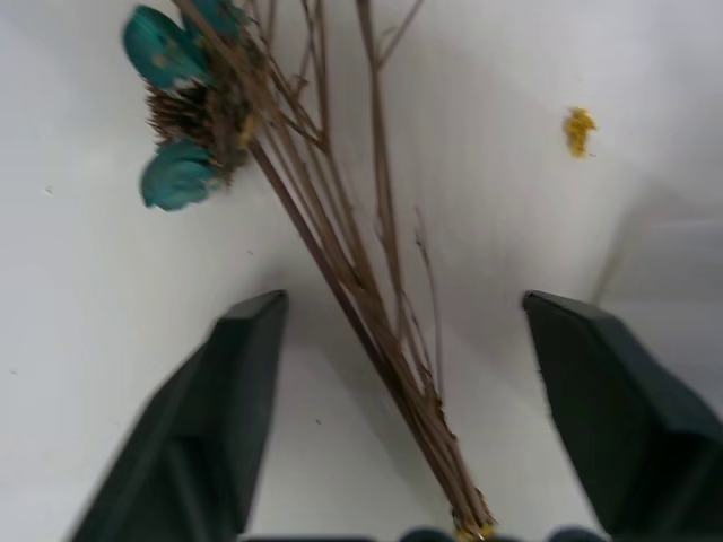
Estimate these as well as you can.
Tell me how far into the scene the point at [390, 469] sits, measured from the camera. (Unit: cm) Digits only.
11.2
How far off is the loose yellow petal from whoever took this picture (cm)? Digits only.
13.0
